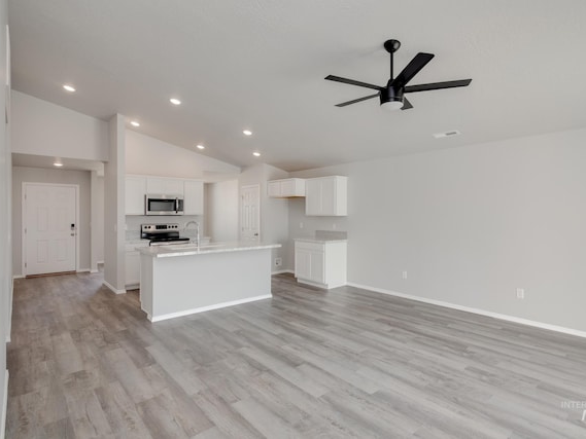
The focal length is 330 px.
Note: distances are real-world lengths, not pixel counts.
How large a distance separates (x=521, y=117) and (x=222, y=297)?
15.0ft

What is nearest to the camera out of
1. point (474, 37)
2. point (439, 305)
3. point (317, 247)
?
point (474, 37)

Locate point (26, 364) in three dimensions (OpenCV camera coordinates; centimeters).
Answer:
(-249, 136, 321)

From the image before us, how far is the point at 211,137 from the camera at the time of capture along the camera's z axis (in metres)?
6.22

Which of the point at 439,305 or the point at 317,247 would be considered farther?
the point at 317,247

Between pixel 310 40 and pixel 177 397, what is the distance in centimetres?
319

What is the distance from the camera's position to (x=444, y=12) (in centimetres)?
238

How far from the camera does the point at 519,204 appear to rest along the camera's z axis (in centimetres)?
420

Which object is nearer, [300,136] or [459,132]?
[459,132]

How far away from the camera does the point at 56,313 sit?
4790 millimetres

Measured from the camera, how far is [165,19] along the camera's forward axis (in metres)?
2.97

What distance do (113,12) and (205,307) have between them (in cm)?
362

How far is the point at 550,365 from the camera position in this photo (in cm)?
303

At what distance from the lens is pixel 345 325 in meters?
4.16

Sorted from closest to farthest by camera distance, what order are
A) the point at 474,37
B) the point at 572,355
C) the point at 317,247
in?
the point at 474,37 → the point at 572,355 → the point at 317,247

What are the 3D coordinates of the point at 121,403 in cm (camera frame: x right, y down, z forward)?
(-129, 138, 254)

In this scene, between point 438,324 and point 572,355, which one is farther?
point 438,324

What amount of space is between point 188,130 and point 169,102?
3.68 ft

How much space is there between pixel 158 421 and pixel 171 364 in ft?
2.84

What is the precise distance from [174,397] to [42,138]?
17.1 feet

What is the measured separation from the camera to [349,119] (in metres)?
4.50

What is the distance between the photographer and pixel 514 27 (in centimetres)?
241

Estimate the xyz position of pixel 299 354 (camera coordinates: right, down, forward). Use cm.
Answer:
(7, 137, 334)
